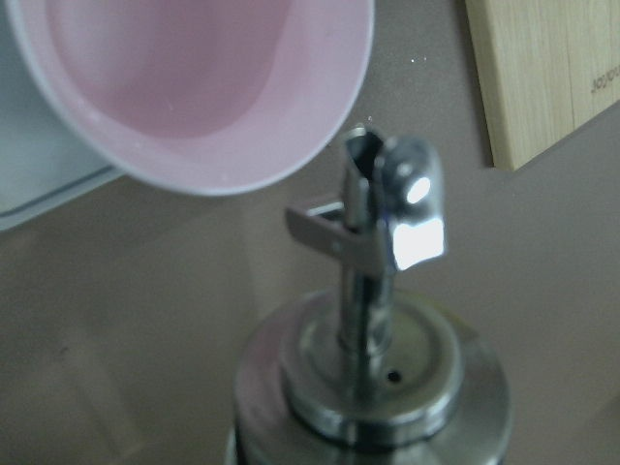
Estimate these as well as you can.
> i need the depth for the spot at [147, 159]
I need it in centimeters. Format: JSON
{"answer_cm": 10.8}
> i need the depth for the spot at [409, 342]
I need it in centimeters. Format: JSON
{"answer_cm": 14.1}
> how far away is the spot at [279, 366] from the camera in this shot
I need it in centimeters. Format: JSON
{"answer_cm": 14.3}
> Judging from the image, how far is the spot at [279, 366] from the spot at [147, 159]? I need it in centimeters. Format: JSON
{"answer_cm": 7.6}
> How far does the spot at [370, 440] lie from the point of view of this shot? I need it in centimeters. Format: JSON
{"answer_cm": 12.4}
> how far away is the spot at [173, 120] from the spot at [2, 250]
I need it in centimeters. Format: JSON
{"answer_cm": 10.9}
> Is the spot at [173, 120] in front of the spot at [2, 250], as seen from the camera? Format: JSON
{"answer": true}
